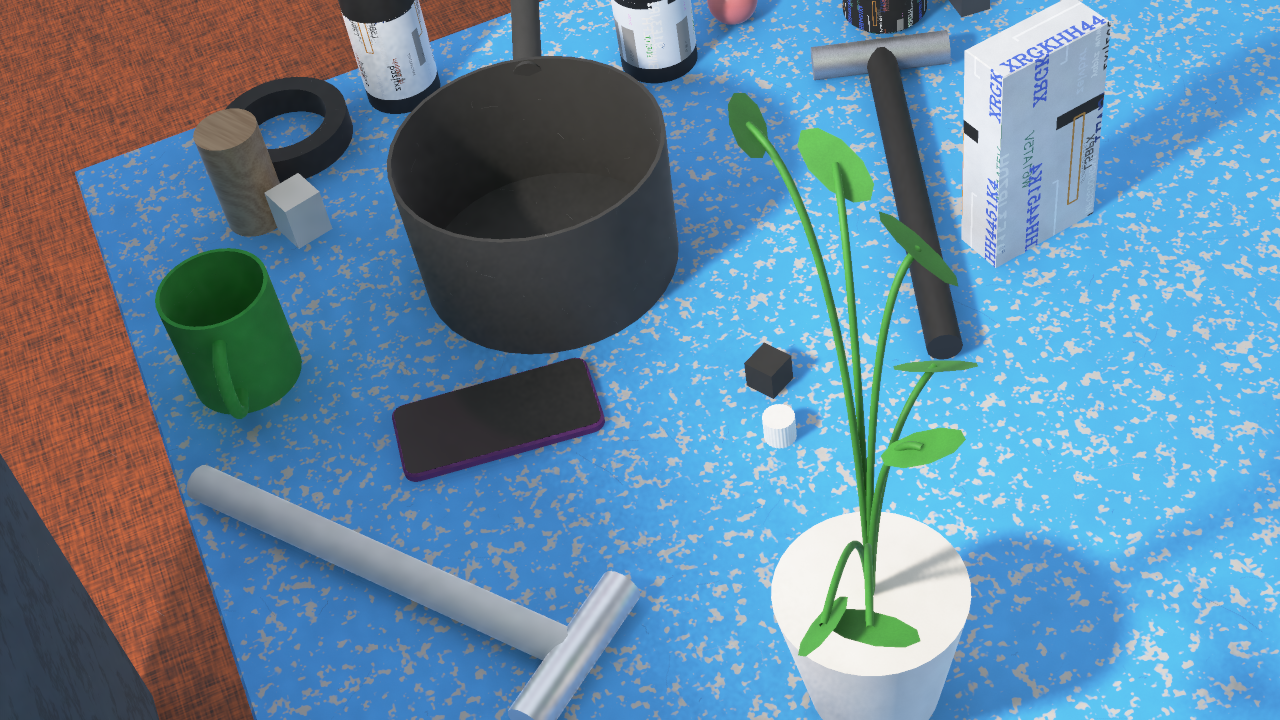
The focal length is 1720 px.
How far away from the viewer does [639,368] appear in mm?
1220

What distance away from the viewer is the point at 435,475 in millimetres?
1173

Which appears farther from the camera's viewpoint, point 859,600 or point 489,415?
point 489,415

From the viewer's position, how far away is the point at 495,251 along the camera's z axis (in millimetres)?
1165

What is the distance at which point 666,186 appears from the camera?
1225mm

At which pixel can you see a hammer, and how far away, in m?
[442,590], 1.081 m

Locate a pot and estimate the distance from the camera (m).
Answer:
[535,180], 1.364 m

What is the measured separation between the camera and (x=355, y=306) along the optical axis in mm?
1299

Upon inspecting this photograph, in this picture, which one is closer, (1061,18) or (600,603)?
(600,603)

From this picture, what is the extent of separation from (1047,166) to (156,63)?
192.9cm

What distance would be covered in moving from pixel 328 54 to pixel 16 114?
0.502 m

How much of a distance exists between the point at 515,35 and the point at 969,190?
14.22 inches

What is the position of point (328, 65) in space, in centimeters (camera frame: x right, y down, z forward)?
(-49.0, -46.3, 271.3)

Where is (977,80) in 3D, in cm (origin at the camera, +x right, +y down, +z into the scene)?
(22.4, -18.5, 114.3)

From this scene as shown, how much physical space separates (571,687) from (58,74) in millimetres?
2080

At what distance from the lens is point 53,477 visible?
7.204 feet

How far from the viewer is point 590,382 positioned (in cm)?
120.6

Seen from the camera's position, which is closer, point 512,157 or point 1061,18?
point 1061,18

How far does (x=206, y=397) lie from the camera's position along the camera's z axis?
123.5cm
